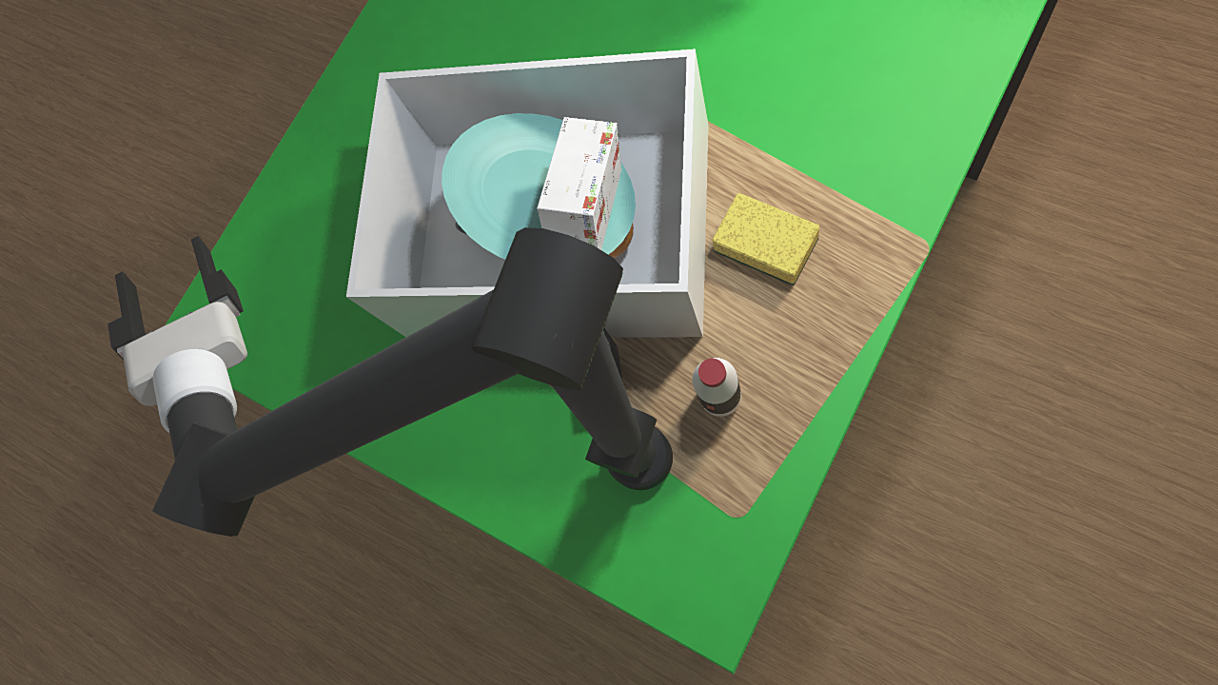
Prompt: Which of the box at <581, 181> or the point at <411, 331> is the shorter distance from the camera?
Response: Of the box at <581, 181> and the point at <411, 331>, nearest the camera position is the box at <581, 181>.

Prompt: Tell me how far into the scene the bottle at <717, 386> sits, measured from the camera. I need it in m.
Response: In this image, the depth of the bottle at <717, 386> is roughly 0.933 meters.

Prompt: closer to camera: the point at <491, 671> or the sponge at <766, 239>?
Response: Measured from the camera, the closer of the point at <491, 671> and the sponge at <766, 239> is the sponge at <766, 239>.

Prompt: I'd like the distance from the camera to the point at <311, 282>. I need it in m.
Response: From where the picture was taken, the point at <311, 282> is about 1.207 meters away.

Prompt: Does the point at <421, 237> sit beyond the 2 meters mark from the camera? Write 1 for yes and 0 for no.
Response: 0

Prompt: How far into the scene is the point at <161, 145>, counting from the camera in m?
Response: The range from the camera to the point at <161, 145> is 2.531 meters.

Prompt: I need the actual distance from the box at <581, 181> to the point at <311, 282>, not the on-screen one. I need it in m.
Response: Going straight from the box at <581, 181> to the point at <311, 282> covers 0.492 meters.

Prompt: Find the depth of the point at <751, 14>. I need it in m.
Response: Seen from the camera, the point at <751, 14> lies at a depth of 1.185 meters.

